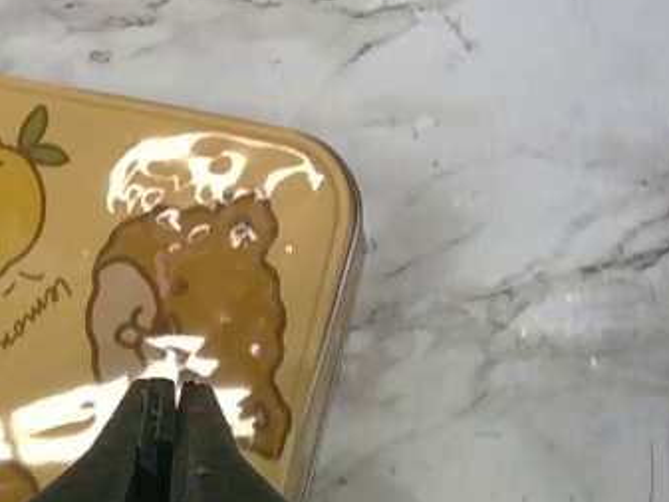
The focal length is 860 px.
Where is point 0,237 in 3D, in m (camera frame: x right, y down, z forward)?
(-0.084, -0.004, 0.209)

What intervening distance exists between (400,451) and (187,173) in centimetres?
11.0

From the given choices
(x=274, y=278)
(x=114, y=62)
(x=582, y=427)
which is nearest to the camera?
(x=274, y=278)

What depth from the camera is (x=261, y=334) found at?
0.645 ft

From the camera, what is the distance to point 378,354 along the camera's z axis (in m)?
0.263

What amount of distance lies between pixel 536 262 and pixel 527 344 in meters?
0.024

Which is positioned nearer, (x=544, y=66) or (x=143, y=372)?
(x=143, y=372)

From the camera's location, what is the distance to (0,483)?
202 mm

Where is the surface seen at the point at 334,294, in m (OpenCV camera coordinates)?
(-0.001, 0.010, 0.197)

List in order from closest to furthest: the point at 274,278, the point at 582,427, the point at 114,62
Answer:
the point at 274,278
the point at 582,427
the point at 114,62

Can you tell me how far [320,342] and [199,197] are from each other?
4.4 cm

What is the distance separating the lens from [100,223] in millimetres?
205

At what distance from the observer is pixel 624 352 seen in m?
0.259

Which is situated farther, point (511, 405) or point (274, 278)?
point (511, 405)

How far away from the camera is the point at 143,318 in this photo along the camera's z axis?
0.660ft

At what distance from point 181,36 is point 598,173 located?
13.5 cm

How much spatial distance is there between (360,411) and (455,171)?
7.8 centimetres

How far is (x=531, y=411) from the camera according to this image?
0.258 metres

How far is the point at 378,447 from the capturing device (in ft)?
0.850

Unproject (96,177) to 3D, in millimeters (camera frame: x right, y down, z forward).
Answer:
(-58, -18, 206)

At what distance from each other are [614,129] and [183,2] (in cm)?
13.8

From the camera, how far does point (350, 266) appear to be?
201mm
